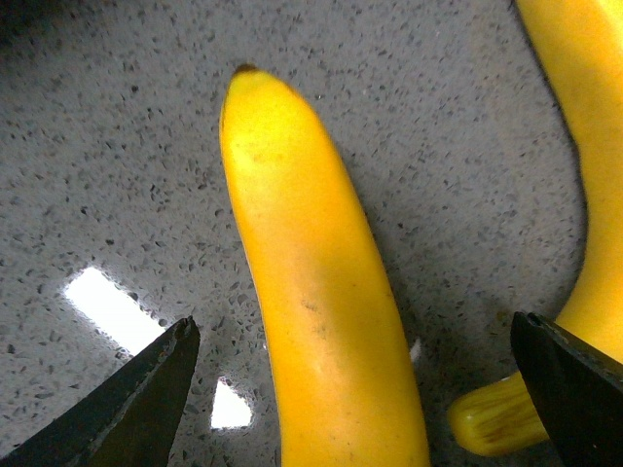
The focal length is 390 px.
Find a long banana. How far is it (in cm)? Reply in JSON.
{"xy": [343, 372], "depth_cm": 9.2}
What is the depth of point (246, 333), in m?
0.13
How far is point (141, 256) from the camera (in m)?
0.13
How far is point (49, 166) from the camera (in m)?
0.13
